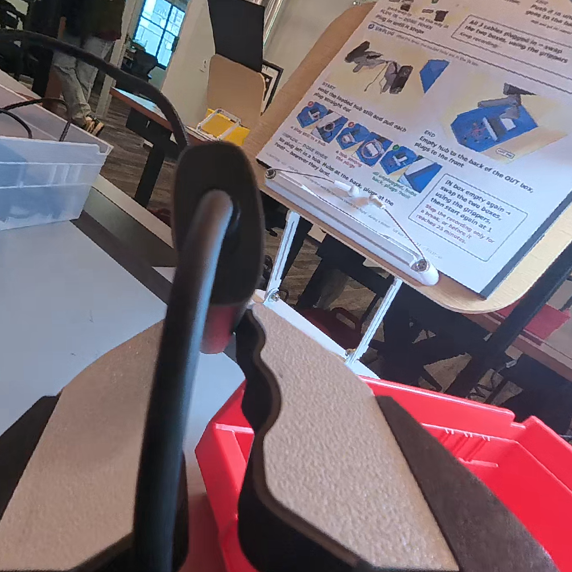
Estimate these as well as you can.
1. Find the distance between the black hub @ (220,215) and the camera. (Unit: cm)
8.5
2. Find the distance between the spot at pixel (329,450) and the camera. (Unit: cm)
8.1
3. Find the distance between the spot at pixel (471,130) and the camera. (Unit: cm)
48.6
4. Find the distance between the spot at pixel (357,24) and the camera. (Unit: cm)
57.1
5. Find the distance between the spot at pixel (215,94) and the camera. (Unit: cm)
231.4
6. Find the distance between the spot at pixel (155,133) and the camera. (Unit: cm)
232.8
